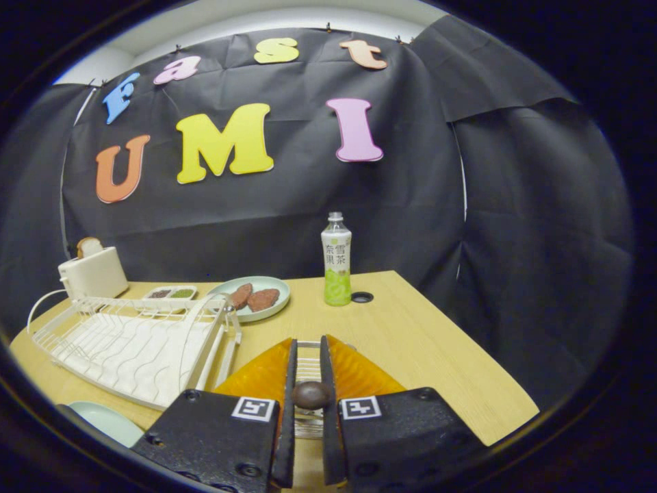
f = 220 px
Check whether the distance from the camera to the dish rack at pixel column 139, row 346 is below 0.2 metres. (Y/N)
N
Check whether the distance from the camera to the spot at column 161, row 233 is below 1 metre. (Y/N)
Y
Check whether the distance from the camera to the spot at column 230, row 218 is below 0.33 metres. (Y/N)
N
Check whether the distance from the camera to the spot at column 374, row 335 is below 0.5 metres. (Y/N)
Y
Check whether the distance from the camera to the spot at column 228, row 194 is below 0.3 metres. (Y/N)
N
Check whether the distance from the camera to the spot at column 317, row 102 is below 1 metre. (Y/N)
Y
